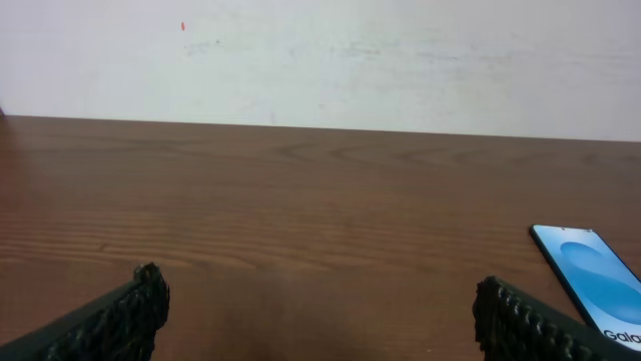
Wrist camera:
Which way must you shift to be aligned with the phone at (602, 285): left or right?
Right, as far as I can tell.

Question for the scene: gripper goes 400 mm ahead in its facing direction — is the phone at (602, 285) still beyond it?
no

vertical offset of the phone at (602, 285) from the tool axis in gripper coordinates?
Move the gripper 153 mm down.

